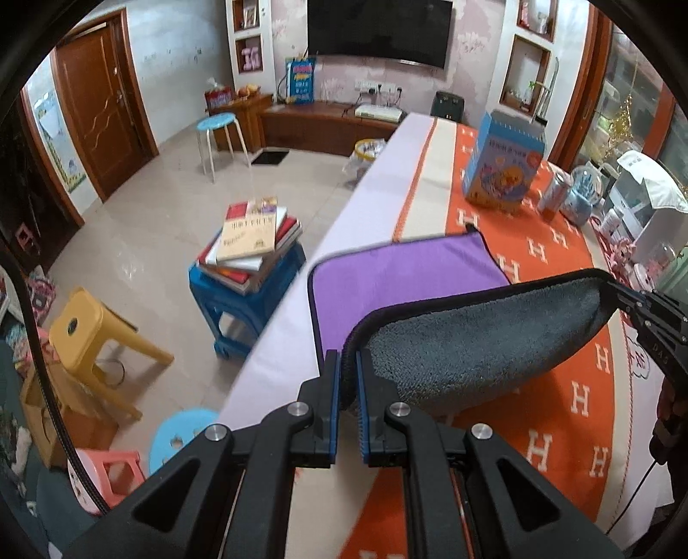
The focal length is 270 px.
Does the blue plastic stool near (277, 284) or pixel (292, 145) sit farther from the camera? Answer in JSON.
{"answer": "pixel (292, 145)"}

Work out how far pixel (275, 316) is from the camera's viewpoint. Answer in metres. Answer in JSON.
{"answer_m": 0.313}

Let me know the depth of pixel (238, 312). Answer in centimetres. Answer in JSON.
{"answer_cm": 69.4}

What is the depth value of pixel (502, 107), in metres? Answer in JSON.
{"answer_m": 1.345}

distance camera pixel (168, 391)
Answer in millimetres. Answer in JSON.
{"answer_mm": 925}

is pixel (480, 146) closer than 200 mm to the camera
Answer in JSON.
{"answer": false}

